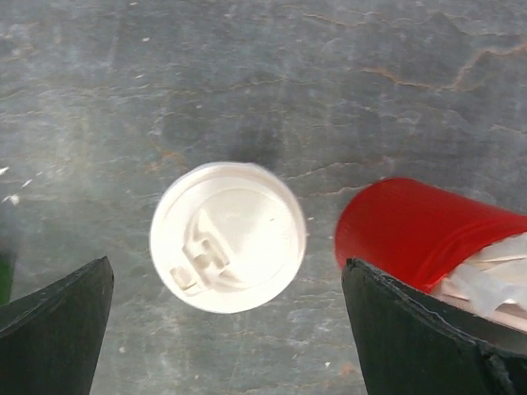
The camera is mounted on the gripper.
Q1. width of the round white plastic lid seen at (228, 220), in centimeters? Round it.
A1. Best guess: 9 cm.

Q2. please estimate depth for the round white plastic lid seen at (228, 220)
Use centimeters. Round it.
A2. Looks like 23 cm.

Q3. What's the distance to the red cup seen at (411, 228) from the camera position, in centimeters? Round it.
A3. It's roughly 25 cm from the lens.

